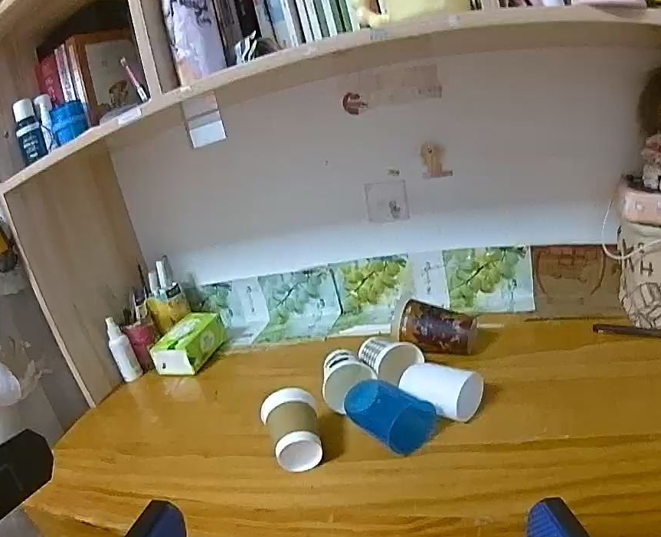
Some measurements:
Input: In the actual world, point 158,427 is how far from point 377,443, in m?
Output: The real-world distance between point 158,427 and point 377,443 is approximately 0.366 m.
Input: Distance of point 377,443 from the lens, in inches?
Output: Point 377,443 sits 21.0 in from the camera.
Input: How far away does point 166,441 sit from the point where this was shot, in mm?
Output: Relative to the camera, point 166,441 sits at a depth of 637 mm.
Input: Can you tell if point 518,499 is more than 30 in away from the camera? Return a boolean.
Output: False
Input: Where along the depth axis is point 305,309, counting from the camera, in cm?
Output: In this image, the depth of point 305,309 is roughly 93.6 cm.
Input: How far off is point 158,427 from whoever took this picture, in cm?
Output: Point 158,427 lies at roughly 68.3 cm from the camera.
